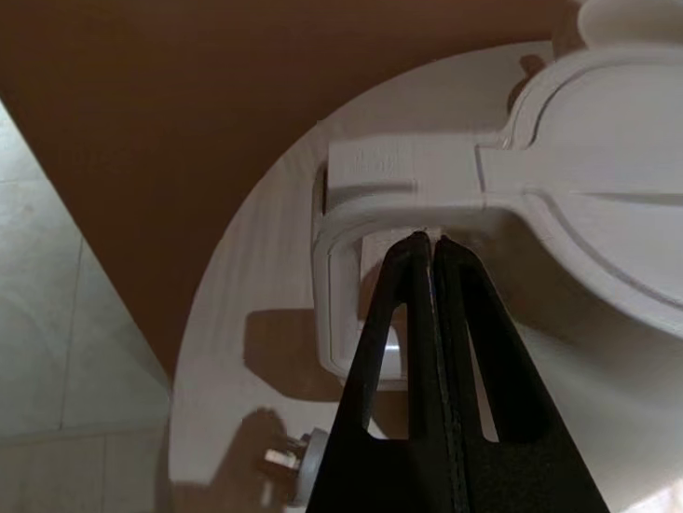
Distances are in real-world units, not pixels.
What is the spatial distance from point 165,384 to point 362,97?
34.32 inches

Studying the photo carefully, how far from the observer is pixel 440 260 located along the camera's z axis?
0.138 meters

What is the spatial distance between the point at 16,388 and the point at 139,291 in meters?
0.549

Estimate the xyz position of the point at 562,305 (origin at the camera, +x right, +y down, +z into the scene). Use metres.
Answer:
(0.063, 0.014, 0.170)

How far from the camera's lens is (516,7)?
51.9 centimetres

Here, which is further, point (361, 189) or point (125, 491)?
point (125, 491)

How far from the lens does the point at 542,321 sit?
7.06 inches

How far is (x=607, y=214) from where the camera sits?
0.561 ft

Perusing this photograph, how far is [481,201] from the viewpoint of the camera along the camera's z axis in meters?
0.172

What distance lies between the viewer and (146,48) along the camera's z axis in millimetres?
523

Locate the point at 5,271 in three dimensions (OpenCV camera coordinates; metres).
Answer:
(-0.702, 0.034, 1.319)

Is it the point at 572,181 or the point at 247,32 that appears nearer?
the point at 572,181

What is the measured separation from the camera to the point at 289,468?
322mm

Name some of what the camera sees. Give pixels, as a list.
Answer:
- handle [338,296]

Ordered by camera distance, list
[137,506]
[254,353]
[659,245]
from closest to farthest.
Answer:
[659,245], [254,353], [137,506]

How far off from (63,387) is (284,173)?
94.1cm

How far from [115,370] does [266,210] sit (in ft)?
2.976

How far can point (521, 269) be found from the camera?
177mm
